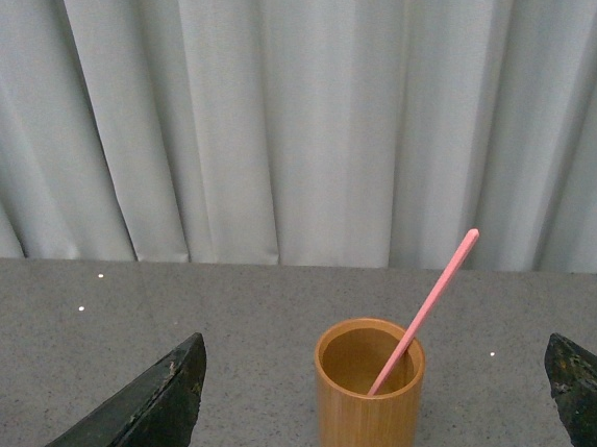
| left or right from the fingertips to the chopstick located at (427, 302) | right |
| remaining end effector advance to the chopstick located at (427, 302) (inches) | 6.7 |
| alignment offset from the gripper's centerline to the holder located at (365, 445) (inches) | 0.6 right, then 8.0 down |
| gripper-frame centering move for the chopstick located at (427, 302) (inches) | 2.4 right, then 4.6 down |
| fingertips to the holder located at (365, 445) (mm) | 233 |
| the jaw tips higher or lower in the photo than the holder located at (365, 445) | higher |
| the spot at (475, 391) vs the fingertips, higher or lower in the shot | lower |
